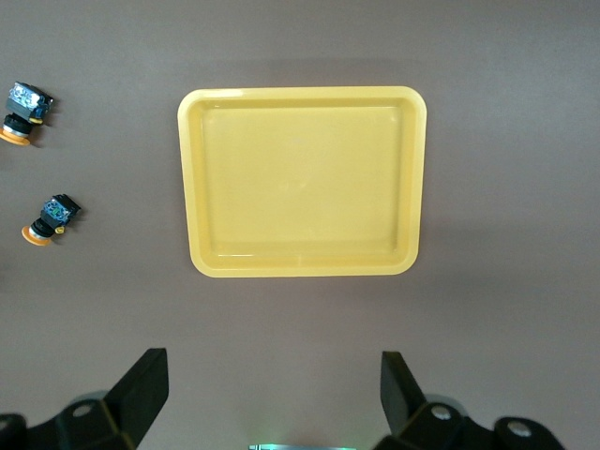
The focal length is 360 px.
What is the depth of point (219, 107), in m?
0.505
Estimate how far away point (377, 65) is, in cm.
49.3
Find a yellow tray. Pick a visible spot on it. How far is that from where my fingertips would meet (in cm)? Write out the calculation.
Where the fingertips would meet: pixel (278, 358), depth ≈ 16.4 cm
Yellow tray: pixel (300, 93), depth ≈ 48.3 cm
Forward = object depth - fingertip depth = 48.3 - 16.4 = 31.9 cm
Right of the fingertips ≈ 0.8 cm
Down from the fingertips ≈ -23.8 cm
Total distance = √(forward² + right² + down²) = √(31.9² + 0.8² + (-23.8)²) = 39.8 cm
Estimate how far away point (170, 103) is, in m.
0.505
